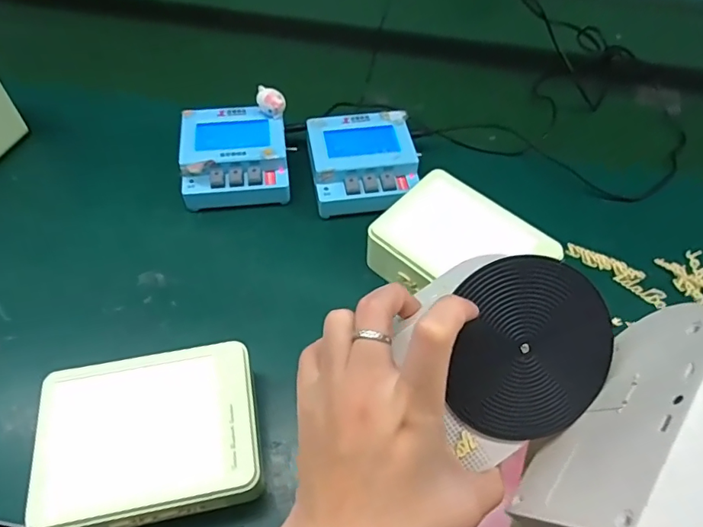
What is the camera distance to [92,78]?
631 millimetres

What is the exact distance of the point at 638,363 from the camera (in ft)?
0.853

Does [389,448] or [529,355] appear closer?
[389,448]

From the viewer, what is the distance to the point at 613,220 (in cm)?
51.1

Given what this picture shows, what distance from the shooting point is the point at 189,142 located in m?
0.487

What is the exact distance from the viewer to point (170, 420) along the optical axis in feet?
1.106

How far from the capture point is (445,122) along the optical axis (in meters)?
0.597

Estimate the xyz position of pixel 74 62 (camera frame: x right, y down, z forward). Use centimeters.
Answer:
(-36.3, -26.3, 65.4)

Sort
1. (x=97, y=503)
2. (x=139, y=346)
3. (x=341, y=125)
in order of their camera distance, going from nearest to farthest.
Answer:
1. (x=97, y=503)
2. (x=139, y=346)
3. (x=341, y=125)

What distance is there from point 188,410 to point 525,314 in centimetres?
22.8

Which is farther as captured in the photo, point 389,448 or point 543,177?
point 543,177

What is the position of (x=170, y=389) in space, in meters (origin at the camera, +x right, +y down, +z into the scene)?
(-0.126, 0.088, 0.347)

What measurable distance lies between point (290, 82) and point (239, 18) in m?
0.178

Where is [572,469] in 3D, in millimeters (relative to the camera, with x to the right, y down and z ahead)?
(112, 105, 253)

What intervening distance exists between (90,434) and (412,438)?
0.229m

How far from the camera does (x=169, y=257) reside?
1.538 ft

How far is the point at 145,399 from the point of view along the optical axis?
1.129 feet

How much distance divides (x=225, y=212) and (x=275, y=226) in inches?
2.12

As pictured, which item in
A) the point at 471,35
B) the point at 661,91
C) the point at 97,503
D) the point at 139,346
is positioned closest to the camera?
the point at 97,503

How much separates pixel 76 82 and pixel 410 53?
431 mm

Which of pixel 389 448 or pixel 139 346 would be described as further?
pixel 139 346

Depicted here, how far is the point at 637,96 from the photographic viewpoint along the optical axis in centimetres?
60.0

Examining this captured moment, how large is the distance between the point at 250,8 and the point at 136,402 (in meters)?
0.633
